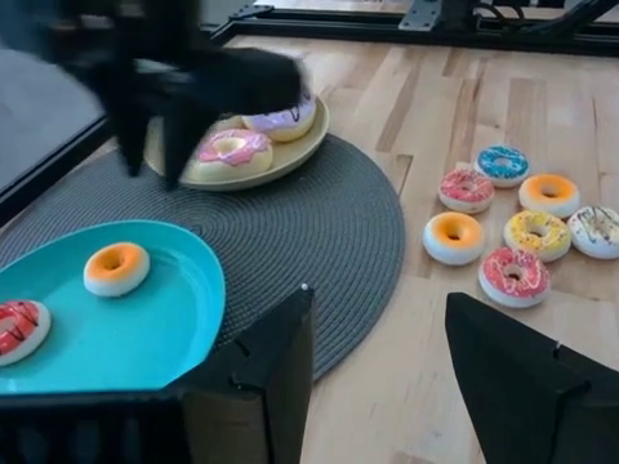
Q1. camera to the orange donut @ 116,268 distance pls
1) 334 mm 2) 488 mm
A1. 1

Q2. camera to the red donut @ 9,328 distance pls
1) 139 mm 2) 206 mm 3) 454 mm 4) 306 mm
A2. 4

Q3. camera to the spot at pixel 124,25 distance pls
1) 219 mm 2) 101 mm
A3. 1

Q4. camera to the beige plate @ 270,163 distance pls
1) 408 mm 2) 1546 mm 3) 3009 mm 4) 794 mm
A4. 1

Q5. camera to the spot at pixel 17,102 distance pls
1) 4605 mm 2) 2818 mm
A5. 2

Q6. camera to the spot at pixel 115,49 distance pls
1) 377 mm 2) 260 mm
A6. 2

